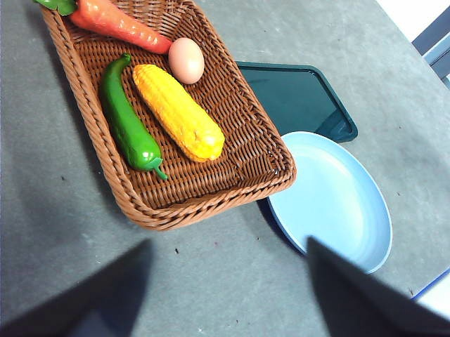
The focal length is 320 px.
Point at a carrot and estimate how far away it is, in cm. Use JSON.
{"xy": [120, 21], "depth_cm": 35.1}
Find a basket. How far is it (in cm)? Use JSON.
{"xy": [271, 184], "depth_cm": 32.1}
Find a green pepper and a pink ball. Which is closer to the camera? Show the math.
Green pepper: at (128, 126), depth ≈ 30.4 cm
Pink ball: at (186, 59), depth ≈ 38.4 cm
Depths: 30.4 < 38.4
Closer to the camera: green pepper
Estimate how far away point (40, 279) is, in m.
0.248
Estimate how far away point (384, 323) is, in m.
0.070
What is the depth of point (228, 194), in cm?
29.0
